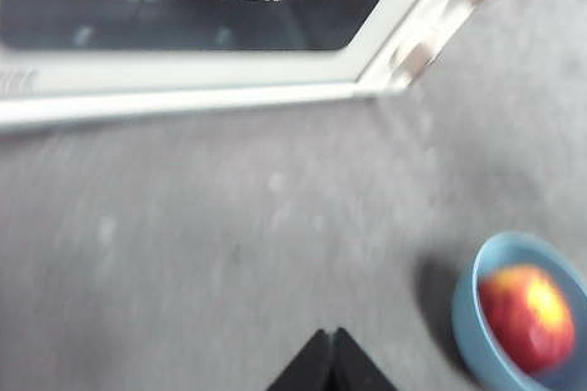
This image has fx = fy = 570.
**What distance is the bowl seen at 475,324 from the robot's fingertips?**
From the fingertips, the distance to the bowl seen at 475,324 comes to 27.6 cm.

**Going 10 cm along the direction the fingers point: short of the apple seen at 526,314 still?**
Yes.

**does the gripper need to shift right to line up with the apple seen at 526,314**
Yes.

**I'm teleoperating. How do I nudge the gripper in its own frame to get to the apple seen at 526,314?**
The fingertips will meet the apple seen at 526,314 after a gripper-frame move of 12.8 cm right, 13.0 cm down and 22.8 cm forward.

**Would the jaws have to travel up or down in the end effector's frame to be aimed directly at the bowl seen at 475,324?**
In the gripper frame, pointing straight at the bowl seen at 475,324 requires the gripper to move down.

